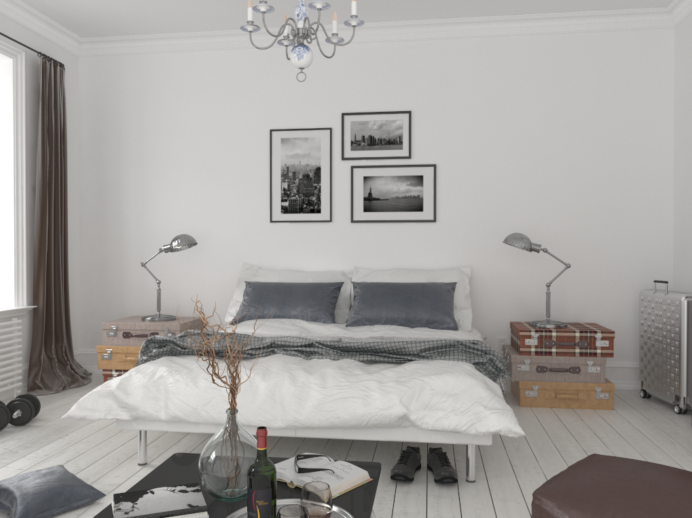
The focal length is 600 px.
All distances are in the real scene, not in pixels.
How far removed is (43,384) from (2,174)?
1.68m

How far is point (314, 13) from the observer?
15.9 ft

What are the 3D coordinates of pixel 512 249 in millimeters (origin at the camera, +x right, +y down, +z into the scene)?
(1376, -81, 4981)

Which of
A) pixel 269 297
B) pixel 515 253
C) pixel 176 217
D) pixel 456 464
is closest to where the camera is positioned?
pixel 456 464

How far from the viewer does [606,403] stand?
13.8 ft

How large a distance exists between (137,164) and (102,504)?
3.49 m

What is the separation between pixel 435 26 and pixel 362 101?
85 centimetres

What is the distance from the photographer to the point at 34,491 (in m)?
2.49

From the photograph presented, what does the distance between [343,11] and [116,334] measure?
312 cm

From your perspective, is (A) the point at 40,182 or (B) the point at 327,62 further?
(B) the point at 327,62

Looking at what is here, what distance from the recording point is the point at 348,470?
2092 millimetres

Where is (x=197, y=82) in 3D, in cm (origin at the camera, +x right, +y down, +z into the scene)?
(-131, -157, 534)

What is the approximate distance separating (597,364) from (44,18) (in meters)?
5.04

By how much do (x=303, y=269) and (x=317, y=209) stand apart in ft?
1.74

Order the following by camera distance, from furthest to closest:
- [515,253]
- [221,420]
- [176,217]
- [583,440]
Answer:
[176,217] → [515,253] → [583,440] → [221,420]

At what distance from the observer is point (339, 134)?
517 centimetres

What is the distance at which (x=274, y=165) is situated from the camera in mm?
5244

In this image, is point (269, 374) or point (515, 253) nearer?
point (269, 374)

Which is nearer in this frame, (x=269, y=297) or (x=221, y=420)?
(x=221, y=420)

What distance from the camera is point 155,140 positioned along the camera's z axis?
17.7ft

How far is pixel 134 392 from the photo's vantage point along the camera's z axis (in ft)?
9.78

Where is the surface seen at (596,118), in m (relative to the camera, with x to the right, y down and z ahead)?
(2.03, -1.14, 4.88)

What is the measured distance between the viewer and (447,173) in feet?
16.6
